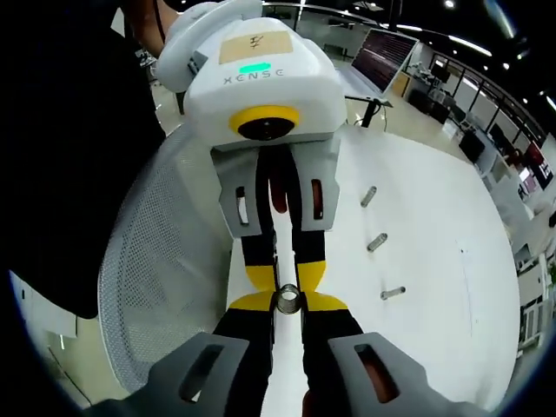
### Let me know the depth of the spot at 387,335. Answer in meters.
The spot at 387,335 sits about 0.228 m away.

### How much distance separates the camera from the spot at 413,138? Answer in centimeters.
The spot at 413,138 sits about 217.8 cm away.

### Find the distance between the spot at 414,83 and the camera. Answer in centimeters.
Somewhere near 276.7 cm.

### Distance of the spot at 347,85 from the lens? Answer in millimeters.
It's 453 mm away.

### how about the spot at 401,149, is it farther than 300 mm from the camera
yes

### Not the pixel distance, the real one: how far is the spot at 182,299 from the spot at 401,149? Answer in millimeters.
Around 740 mm.

